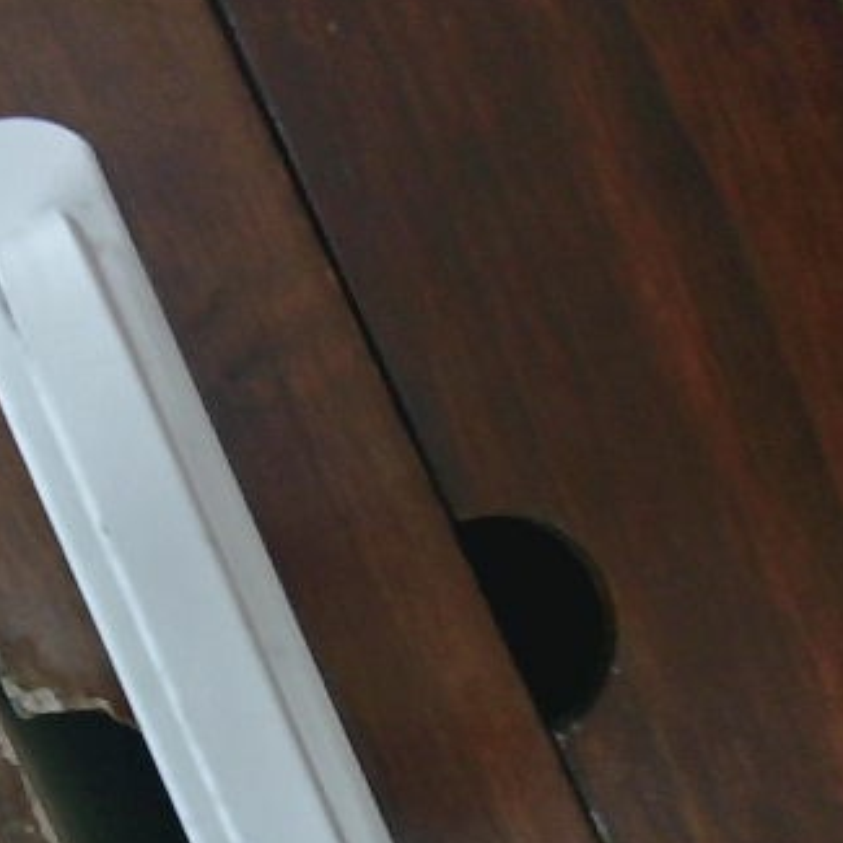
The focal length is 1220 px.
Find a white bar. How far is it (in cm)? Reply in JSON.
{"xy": [29, 239], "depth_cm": 16.6}
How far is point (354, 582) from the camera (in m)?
0.199
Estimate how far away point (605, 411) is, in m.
0.201
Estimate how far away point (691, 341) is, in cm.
20.2
